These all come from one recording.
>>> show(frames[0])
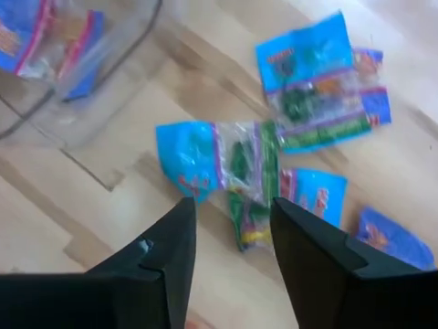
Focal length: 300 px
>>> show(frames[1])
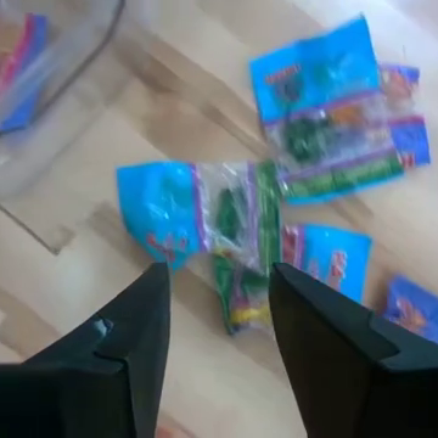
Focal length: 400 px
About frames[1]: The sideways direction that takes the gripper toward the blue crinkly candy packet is right.
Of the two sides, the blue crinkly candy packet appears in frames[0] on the right.
